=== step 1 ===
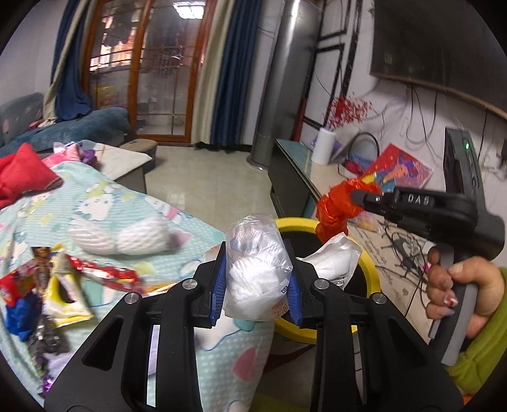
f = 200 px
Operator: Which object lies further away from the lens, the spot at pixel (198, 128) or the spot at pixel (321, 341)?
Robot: spot at pixel (198, 128)
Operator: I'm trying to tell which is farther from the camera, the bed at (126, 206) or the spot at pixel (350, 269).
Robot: bed at (126, 206)
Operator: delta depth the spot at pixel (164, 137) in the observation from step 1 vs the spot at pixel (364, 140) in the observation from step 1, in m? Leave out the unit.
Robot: 1.14
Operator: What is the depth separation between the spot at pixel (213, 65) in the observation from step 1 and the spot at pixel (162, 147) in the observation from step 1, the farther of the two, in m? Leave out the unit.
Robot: 0.47
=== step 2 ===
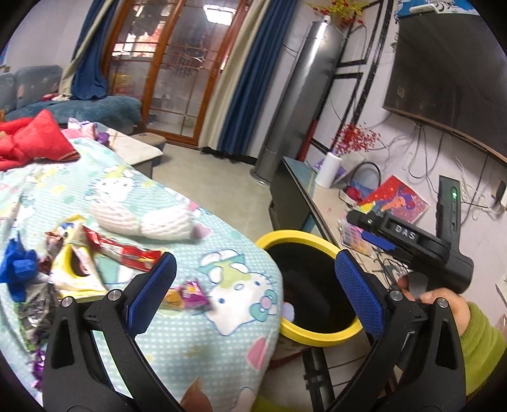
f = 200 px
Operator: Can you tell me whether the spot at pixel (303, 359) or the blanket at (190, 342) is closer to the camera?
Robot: blanket at (190, 342)
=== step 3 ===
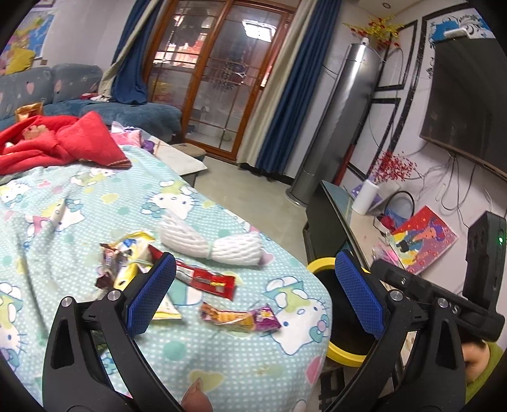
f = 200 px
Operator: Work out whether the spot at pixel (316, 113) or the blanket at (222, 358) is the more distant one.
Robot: spot at pixel (316, 113)
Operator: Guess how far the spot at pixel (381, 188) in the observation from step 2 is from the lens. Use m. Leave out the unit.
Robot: 0.84
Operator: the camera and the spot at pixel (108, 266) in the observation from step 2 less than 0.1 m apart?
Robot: No
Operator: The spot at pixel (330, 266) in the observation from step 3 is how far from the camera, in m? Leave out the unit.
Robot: 0.41
